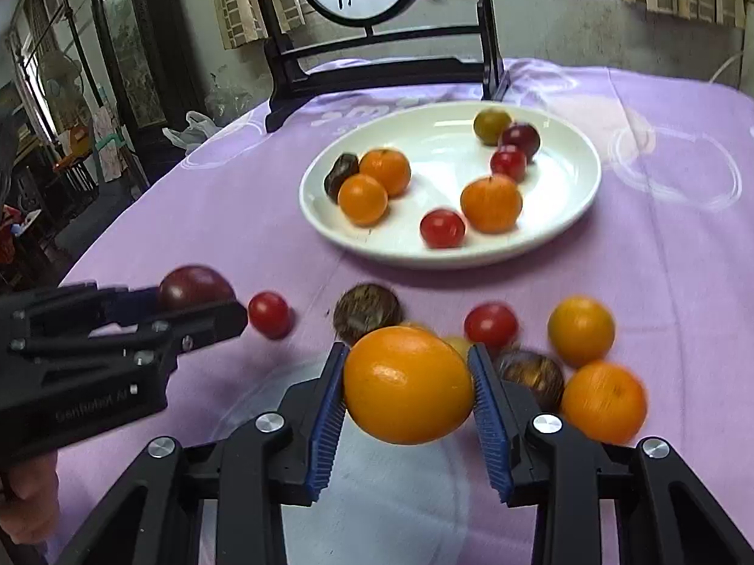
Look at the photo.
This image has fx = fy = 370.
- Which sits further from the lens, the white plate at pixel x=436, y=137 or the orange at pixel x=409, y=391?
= white plate
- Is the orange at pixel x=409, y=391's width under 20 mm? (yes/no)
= no
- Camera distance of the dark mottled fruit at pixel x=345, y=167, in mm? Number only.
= 305
